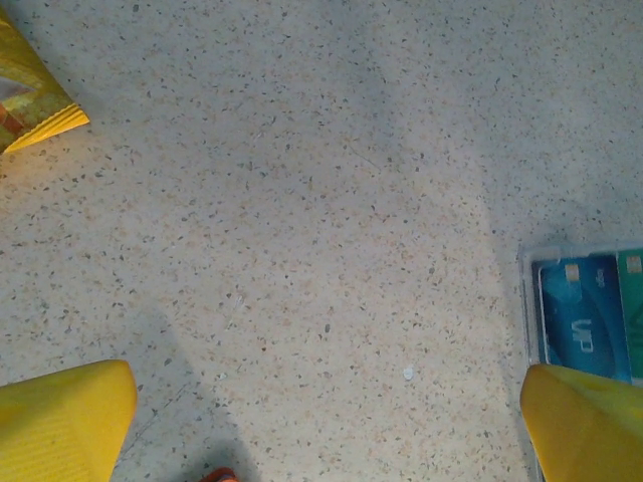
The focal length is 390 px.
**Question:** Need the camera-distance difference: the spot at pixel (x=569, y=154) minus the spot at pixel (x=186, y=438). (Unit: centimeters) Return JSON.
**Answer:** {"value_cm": 11.3}

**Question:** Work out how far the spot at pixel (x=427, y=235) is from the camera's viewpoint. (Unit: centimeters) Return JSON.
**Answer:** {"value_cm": 27.8}

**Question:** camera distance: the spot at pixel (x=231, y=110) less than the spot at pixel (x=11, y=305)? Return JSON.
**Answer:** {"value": false}

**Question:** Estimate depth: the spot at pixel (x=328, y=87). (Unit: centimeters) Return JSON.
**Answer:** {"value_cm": 27.2}

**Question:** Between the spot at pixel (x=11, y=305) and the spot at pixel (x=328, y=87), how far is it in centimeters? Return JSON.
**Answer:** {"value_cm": 22.9}

